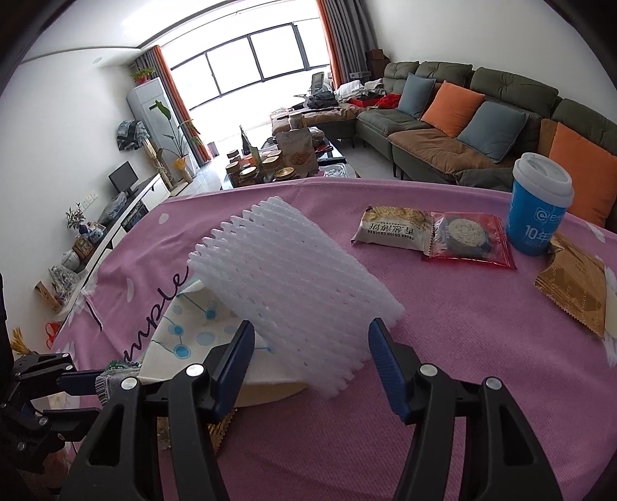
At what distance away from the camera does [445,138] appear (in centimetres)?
106.2

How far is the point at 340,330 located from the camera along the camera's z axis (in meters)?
0.122

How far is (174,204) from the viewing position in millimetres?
361

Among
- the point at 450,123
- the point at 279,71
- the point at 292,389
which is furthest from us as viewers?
the point at 279,71

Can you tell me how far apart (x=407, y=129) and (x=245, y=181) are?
110.3cm

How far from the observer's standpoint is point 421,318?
0.433 feet

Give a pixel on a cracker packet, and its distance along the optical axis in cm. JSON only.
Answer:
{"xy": [393, 227], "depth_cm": 17.4}

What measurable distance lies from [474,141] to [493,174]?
371 mm

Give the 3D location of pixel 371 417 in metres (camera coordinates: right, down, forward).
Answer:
(0.032, 0.078, 0.101)

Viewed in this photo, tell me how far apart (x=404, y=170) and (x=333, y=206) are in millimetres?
1330

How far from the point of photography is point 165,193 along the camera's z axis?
2359 mm

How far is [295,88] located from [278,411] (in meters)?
4.984

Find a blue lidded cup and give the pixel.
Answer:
(540, 204)

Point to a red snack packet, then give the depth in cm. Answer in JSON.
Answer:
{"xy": [466, 239], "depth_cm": 15.6}

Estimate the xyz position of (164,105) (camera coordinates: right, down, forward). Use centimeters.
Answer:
(-191.5, -212.2, 211.5)

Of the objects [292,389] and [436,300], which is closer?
[292,389]

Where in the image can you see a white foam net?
[289,284]

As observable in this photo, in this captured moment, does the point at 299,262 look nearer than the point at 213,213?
Yes

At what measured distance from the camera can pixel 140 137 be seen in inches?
79.62

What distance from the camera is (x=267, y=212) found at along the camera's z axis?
0.502 ft

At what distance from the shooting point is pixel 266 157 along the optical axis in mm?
969

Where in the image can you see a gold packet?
(575,284)
